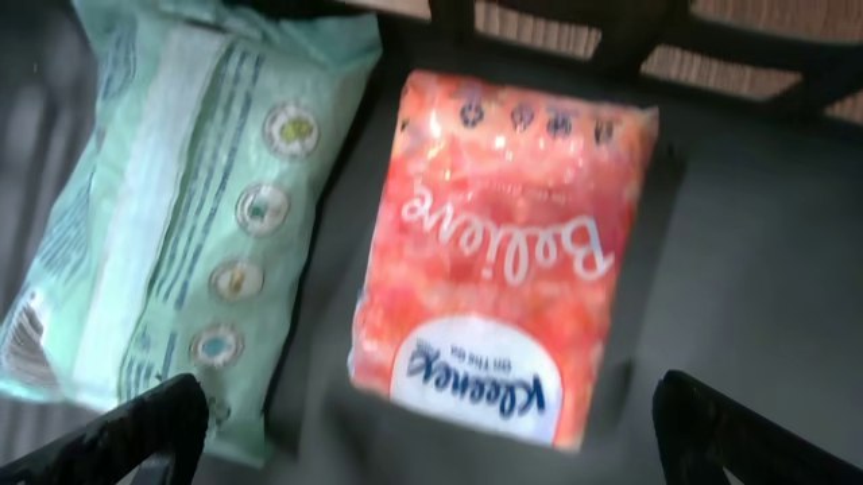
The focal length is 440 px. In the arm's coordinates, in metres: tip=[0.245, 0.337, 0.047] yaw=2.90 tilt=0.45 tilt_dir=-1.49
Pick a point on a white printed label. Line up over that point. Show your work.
White printed label: pixel (475, 371)
Where the gripper would land: (428, 398)
Gap right in the image ~ 0.009 m
Gap up in the image ~ 0.007 m
Image right, in the arm's axes = (cos(yaw), sin(yaw)) = (cos(2.90), sin(2.90)) = (-0.971, 0.239)
Image up, in the arm's axes = (-sin(yaw), cos(yaw)) = (-0.239, -0.971)
Move = gap right * image right + gap up * image up = 0.009 * (-0.971, 0.239) + 0.007 * (-0.239, -0.971) = (-0.010, -0.005) m
New position = tip + move = (0.245, 0.337) + (-0.010, -0.005) = (0.235, 0.332) m
Length of the move = sqrt((-0.010)**2 + (-0.005)**2) = 0.011 m
Lined up to begin with (within 0.02 m)? 0.011 < 0.02, so yes
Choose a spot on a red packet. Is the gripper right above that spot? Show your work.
Red packet: pixel (519, 160)
Where the gripper would land: (428, 398)
Gap right in the image ~ 0.017 m
Gap up in the image ~ 0.051 m
Image right, in the arm's axes = (cos(yaw), sin(yaw)) = (cos(2.90), sin(2.90)) = (-0.971, 0.239)
Image up, in the arm's axes = (-sin(yaw), cos(yaw)) = (-0.239, -0.971)
Move = gap right * image right + gap up * image up = 0.017 * (-0.971, 0.239) + 0.051 * (-0.239, -0.971) = (-0.029, -0.045) m
New position = tip + move = (0.245, 0.337) + (-0.029, -0.045) = (0.216, 0.292) m
Length of the move = sqrt((-0.029)**2 + (-0.045)**2) = 0.054 m
Lined up (within 0.02 m)? 0.054 >= 0.02, so no
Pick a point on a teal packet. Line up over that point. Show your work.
Teal packet: pixel (154, 301)
Where the gripper would land: (428, 398)
Gap right in the image ~ -0.064 m
Gap up in the image ~ 0.019 m
Image right, in the arm's axes = (cos(yaw), sin(yaw)) = (cos(2.90), sin(2.90)) = (-0.971, 0.239)
Image up, in the arm's axes = (-sin(yaw), cos(yaw)) = (-0.239, -0.971)
Move = gap right * image right + gap up * image up = -0.064 * (-0.971, 0.239) + 0.019 * (-0.239, -0.971) = (0.058, -0.034) m
New position = tip + move = (0.245, 0.337) + (0.058, -0.034) = (0.303, 0.303) m
Length of the move = sqrt(0.058**2 + (-0.034)**2) = 0.067 m
Lined up to begin with (within 0.02 m)? 0.067 >= 0.02, so no
